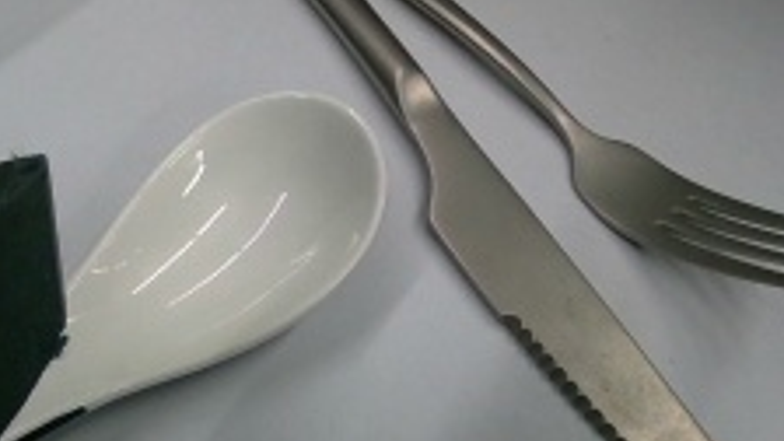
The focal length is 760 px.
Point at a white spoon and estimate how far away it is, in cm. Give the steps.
Pixel: (239, 236)
Endpoints: (32, 440), (356, 116)
Apparent size = √((356 − 32)² + (440 − 116)²) = 458 px
Actual size ≈ 7.6 cm
Depth = focal length × actual size / apparent size = 760 × 7.6 / 458 = 12.6 cm
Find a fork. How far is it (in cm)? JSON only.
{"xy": [677, 218], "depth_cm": 16.1}
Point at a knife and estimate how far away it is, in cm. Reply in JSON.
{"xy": [533, 285], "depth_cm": 14.8}
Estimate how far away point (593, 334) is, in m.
0.14
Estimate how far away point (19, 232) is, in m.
0.08
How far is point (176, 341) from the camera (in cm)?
13.1
